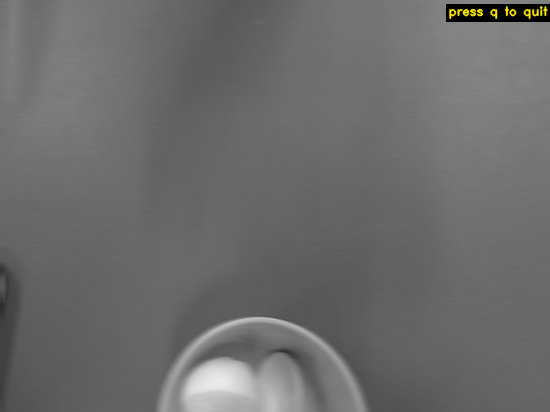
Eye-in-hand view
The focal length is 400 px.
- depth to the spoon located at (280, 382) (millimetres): 296
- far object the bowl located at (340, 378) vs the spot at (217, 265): spot at (217, 265)
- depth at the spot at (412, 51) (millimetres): 324
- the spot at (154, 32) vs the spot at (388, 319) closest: spot at (388, 319)
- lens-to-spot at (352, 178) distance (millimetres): 315
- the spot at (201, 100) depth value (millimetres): 361
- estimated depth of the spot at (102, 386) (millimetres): 330
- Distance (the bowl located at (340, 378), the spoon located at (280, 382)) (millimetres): 67
